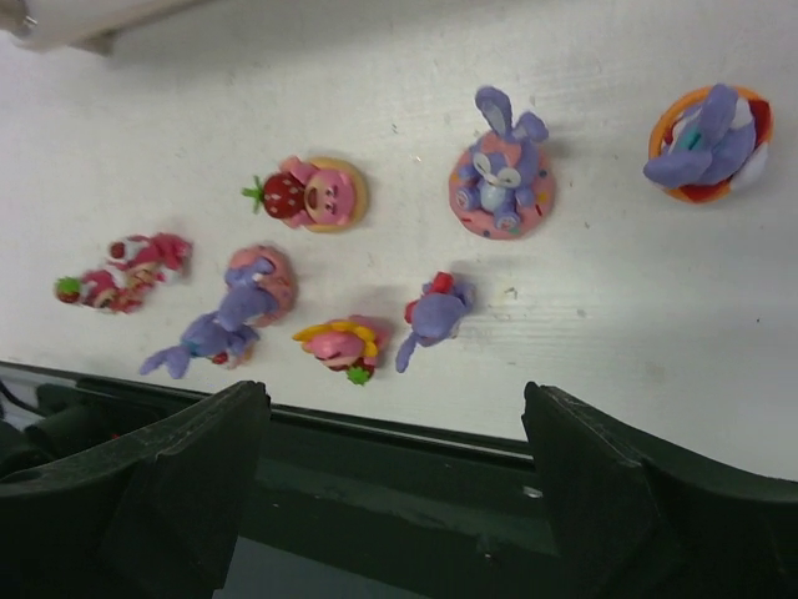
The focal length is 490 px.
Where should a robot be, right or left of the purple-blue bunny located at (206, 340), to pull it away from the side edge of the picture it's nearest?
Right.

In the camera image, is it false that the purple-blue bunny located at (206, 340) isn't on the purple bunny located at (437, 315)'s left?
Yes.

